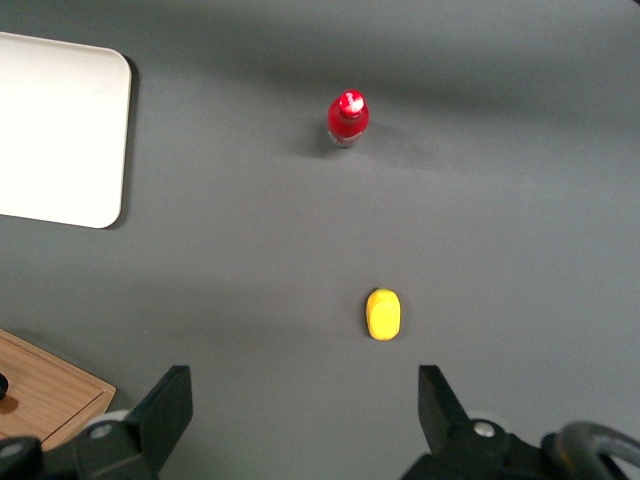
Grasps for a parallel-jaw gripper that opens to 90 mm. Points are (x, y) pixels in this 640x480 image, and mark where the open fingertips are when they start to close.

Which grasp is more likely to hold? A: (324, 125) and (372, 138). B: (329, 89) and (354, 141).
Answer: B

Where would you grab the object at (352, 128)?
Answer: [[324, 109], [372, 124]]

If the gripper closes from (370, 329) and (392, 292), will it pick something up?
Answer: No

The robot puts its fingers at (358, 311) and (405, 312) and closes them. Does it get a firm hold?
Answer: Yes

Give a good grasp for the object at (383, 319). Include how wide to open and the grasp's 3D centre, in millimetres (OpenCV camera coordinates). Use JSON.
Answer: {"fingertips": [[359, 311], [402, 310]], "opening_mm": 67, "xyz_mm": [88, 110, 601]}

